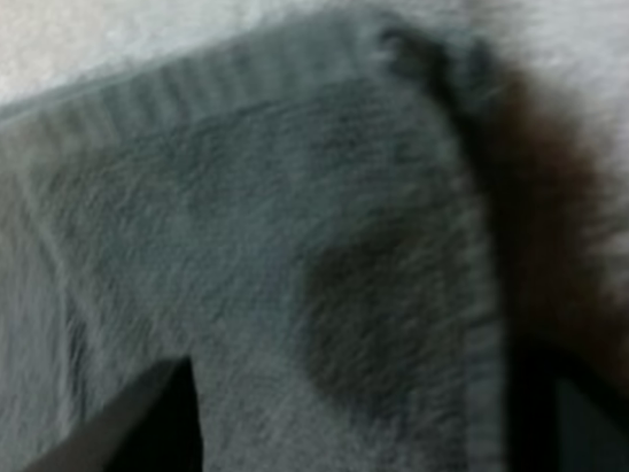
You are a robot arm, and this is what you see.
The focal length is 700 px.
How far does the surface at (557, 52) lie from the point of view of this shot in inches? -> 3.9 inches.
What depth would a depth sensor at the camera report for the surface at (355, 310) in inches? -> 4.9 inches.
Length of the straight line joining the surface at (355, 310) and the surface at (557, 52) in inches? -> 2.1 inches.
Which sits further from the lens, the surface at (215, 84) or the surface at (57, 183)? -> The surface at (57, 183).
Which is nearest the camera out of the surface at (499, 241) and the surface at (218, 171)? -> The surface at (499, 241).
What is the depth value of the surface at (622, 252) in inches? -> 3.9 inches.
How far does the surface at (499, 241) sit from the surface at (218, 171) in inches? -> 2.6 inches.
